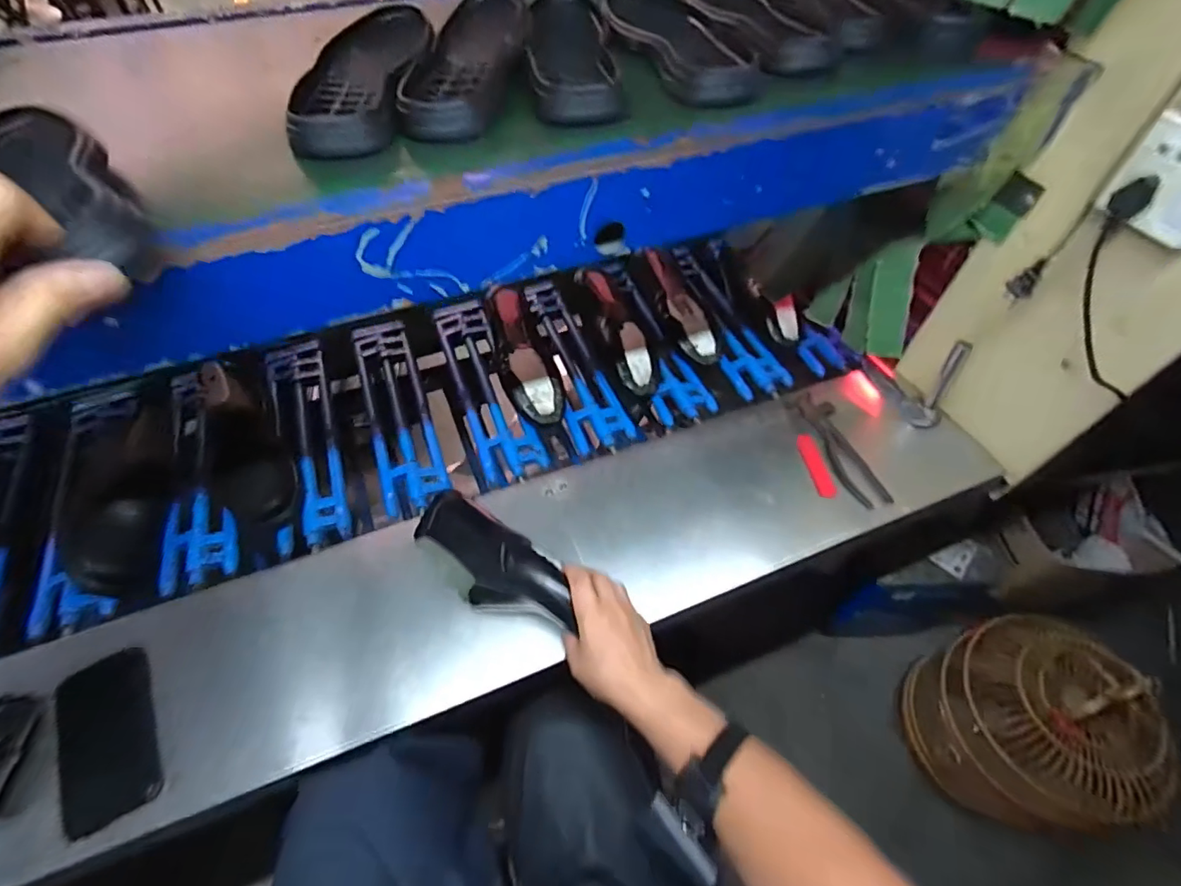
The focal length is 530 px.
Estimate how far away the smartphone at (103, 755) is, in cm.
52.4
